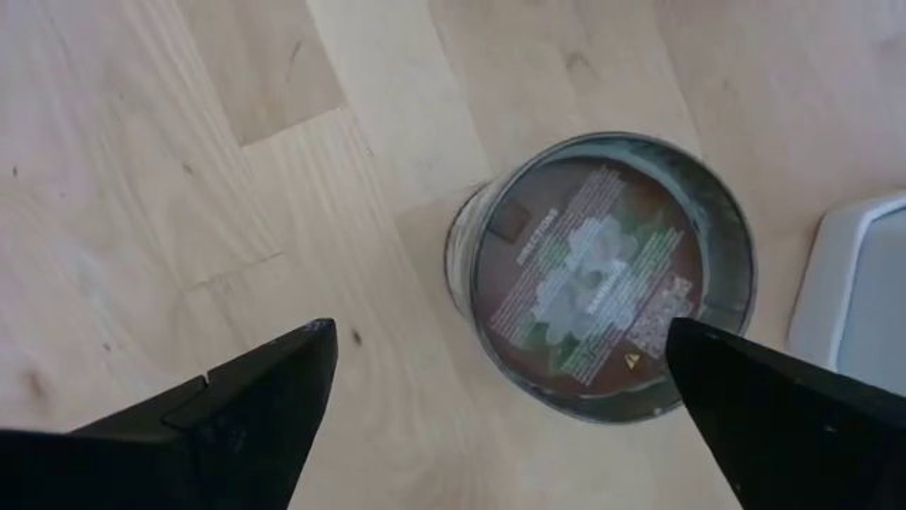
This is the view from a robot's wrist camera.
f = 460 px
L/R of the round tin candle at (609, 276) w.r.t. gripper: right
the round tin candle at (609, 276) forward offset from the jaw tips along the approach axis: 2.5 cm
